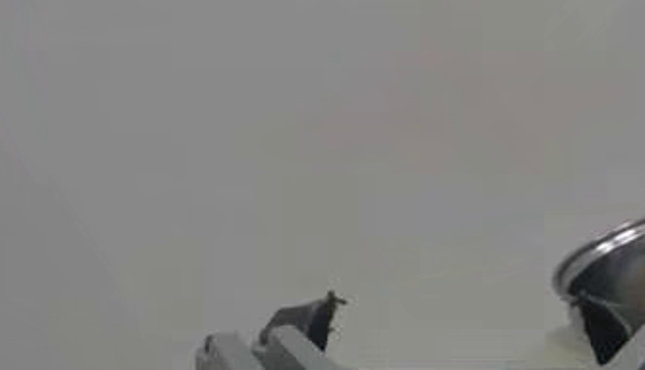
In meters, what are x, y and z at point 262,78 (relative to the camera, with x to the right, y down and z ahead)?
(-0.060, -0.111, 0.680)

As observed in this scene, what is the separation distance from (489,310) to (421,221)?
0.120 meters

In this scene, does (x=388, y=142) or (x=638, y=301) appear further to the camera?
(x=388, y=142)

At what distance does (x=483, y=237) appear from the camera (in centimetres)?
66.7

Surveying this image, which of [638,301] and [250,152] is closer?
[638,301]

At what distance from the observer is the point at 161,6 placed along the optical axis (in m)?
0.684

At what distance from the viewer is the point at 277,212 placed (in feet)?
2.241

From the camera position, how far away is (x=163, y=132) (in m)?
0.688

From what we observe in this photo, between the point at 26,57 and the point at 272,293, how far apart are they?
0.347 m

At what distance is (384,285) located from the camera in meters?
0.677

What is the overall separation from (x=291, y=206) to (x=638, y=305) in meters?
0.379

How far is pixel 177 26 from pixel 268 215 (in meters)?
0.218

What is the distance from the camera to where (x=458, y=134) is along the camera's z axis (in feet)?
2.185

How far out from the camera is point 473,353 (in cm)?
67.1

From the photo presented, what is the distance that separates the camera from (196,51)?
0.683 metres

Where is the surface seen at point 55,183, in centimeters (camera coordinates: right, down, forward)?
(-26.7, -0.3, 69.7)

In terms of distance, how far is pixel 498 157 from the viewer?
66.3 centimetres

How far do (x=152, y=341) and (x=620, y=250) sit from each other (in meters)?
0.490

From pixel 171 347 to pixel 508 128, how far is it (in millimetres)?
419

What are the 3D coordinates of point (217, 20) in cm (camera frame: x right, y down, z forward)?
(-10.6, -17.1, 68.1)
